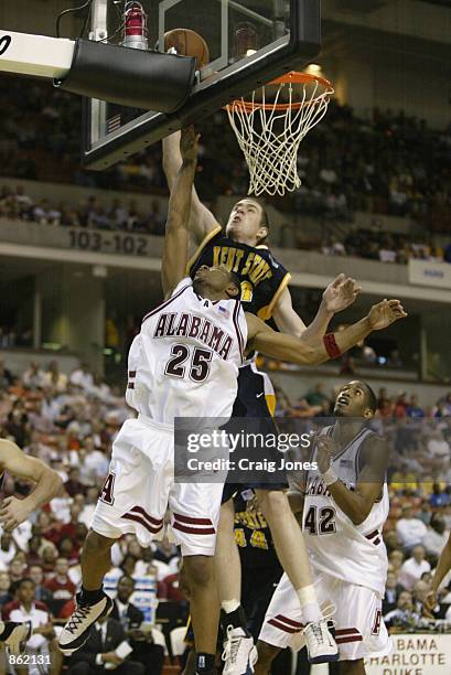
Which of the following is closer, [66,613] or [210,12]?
[210,12]

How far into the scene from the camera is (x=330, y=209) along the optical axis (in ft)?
73.0

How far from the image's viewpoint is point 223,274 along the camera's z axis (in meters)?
6.05

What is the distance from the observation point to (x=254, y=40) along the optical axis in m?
5.70

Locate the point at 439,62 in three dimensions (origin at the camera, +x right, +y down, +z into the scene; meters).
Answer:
(4.20, -5.40, 22.89)

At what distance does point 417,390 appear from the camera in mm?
21453

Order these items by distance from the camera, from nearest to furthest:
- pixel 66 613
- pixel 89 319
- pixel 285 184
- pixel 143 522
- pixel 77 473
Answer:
pixel 143 522 < pixel 285 184 < pixel 66 613 < pixel 77 473 < pixel 89 319

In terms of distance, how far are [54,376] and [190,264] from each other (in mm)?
11217

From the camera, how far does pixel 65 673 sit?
9.38m

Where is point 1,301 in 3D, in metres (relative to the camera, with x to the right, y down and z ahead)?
(-4.31, -0.69, 22.44)

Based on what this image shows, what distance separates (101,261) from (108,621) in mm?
10659

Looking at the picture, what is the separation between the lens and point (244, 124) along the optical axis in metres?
7.43

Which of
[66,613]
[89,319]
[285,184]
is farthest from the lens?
[89,319]

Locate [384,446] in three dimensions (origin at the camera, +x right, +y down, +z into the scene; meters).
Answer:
(0.96, 0.65, 7.03)

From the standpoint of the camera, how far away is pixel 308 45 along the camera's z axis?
5281 millimetres

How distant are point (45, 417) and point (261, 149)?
9894 mm

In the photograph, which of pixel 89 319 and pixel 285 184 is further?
pixel 89 319

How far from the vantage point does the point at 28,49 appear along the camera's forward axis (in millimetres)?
5609

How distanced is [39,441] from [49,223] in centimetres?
538

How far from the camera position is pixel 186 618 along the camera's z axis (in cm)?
1087

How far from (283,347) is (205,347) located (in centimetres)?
40

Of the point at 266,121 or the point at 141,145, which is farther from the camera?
the point at 266,121

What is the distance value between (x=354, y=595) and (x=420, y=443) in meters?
11.6
